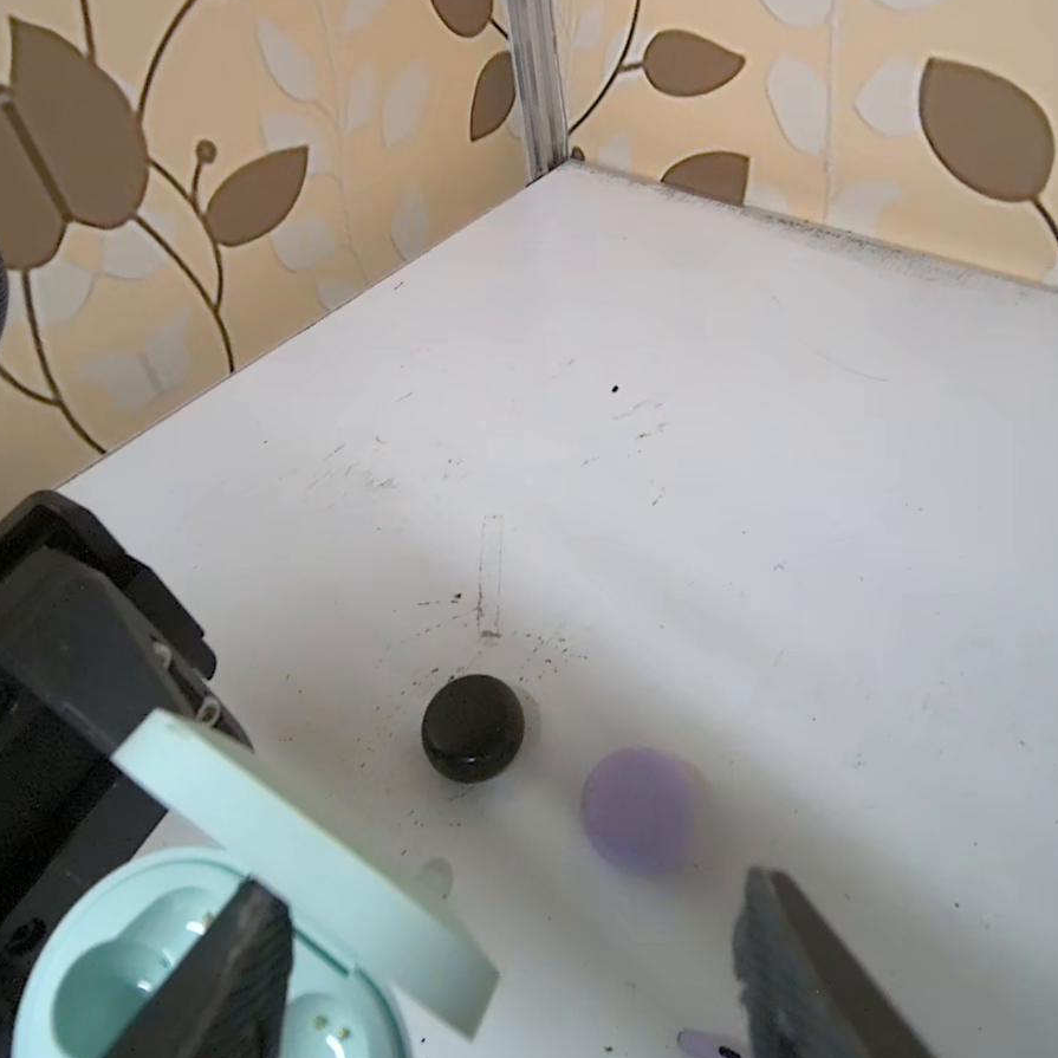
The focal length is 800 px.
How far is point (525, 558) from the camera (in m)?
0.464
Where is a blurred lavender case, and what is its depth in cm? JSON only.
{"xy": [638, 807], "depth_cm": 33.5}
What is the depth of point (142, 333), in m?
0.657
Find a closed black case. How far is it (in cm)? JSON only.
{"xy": [471, 728], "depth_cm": 37.2}
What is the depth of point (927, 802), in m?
0.335
